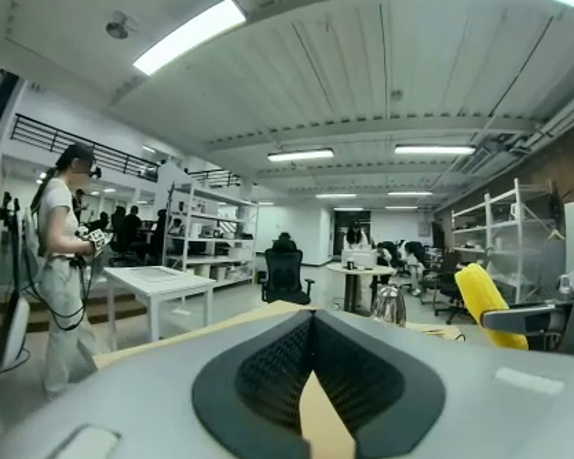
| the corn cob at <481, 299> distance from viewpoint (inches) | 8.2 |
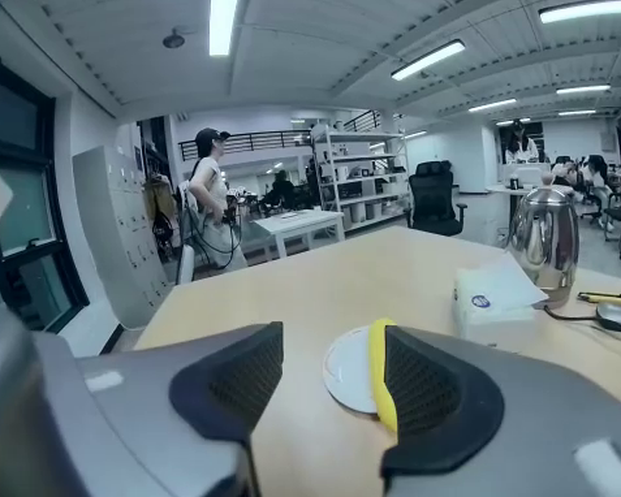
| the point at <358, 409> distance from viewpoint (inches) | 7.6 |
